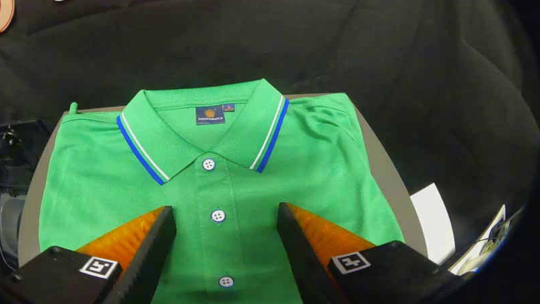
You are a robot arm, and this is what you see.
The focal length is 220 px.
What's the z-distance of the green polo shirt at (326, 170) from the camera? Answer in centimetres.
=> About 17.4 centimetres
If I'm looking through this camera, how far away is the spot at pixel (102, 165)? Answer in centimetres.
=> About 14.9 centimetres
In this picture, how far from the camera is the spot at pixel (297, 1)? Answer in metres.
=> About 0.427 metres
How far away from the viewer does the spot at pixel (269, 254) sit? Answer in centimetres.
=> About 13.2 centimetres
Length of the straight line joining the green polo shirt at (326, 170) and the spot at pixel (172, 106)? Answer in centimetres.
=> About 15.3 centimetres
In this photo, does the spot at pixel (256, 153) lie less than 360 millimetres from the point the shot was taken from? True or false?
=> True
